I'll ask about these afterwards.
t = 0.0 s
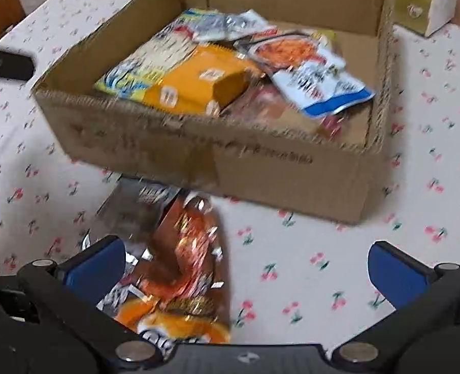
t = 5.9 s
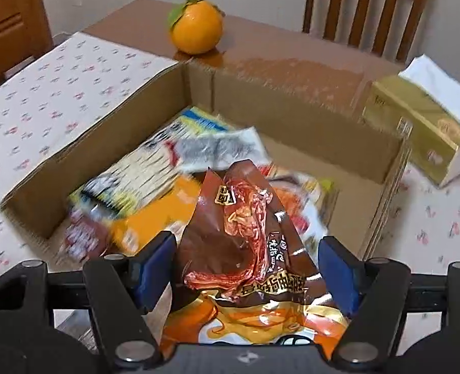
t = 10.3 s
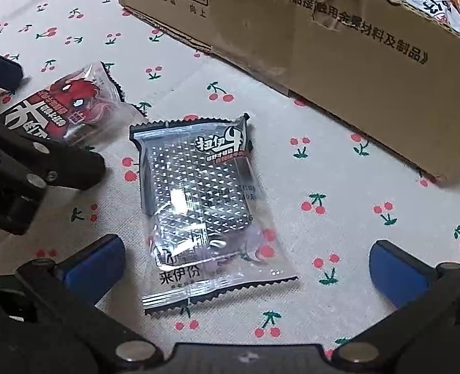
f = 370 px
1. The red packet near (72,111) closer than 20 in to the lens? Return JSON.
{"answer": true}
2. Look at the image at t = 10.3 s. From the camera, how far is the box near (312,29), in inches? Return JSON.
{"answer_in": 6.1}
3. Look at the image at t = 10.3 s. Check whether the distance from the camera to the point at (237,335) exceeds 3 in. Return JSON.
{"answer": true}
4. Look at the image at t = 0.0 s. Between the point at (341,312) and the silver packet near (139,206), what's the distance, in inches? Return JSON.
{"answer_in": 5.8}
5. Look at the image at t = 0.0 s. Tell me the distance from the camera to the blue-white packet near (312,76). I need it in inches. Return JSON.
{"answer_in": 11.4}
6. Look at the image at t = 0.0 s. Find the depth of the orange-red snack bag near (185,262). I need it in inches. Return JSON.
{"answer_in": 9.0}
